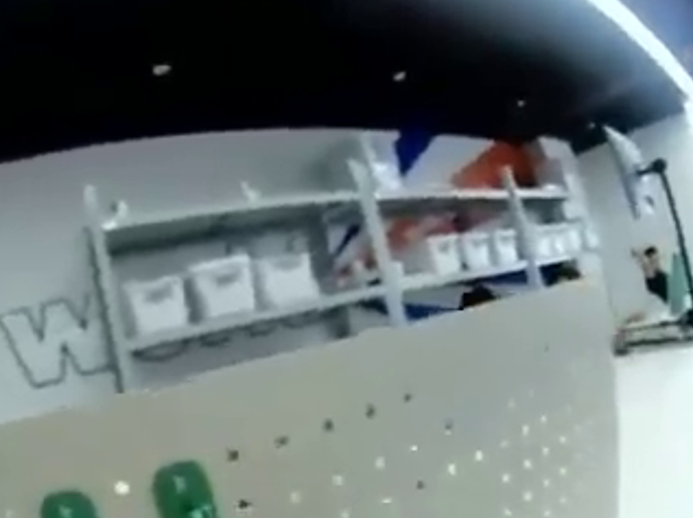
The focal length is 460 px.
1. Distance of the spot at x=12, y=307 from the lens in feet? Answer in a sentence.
The estimated depth of the spot at x=12, y=307 from the camera is 6.8 feet.
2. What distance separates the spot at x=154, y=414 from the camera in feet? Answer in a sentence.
The camera sees the spot at x=154, y=414 at a depth of 0.6 feet.
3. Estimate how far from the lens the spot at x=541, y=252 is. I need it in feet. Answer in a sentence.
Relative to the camera, the spot at x=541, y=252 sits at a depth of 11.5 feet.
